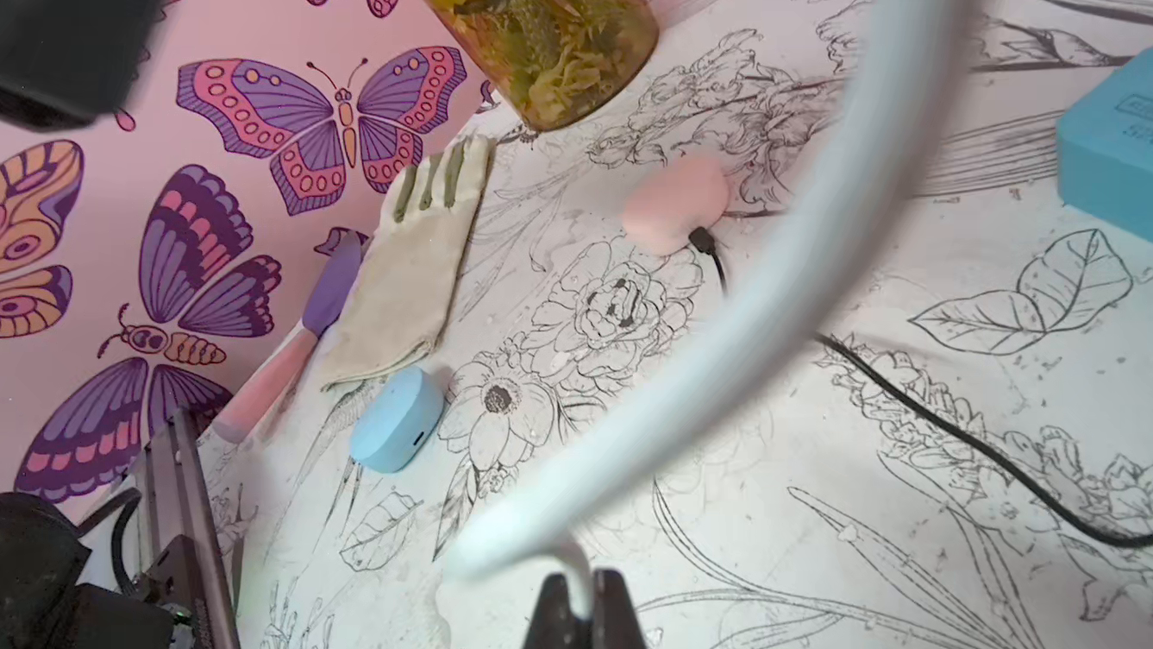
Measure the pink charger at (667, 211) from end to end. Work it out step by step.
Real size ≈ 5.7 cm
Opposite edges: (633, 239), (720, 168)
Size in pixels = √((720 − 633)² + (239 − 168)²) = 112 px
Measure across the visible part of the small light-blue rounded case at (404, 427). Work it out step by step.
Real size ≈ 3.9 cm
Opposite edges: (373, 403), (424, 442)
Size in pixels = √((424 − 373)² + (442 − 403)²) = 64 px
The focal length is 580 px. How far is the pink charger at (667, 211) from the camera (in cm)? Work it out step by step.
Distance = focal length × real size / size in pixels = 580 × 5.7 / 112 = 29.5 cm
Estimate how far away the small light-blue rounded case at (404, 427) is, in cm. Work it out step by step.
Distance = focal length × real size / size in pixels = 580 × 3.9 / 64 = 35.3 cm
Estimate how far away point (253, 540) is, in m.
0.384
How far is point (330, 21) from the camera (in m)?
0.617
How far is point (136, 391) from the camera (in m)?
0.574
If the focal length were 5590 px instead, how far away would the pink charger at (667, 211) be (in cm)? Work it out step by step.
Distance = focal length × real size / size in pixels = 5590 × 5.7 / 112 = 284.5 cm
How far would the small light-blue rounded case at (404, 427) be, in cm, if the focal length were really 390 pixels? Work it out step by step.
Distance = focal length × real size / size in pixels = 390 × 3.9 / 64 = 23.8 cm
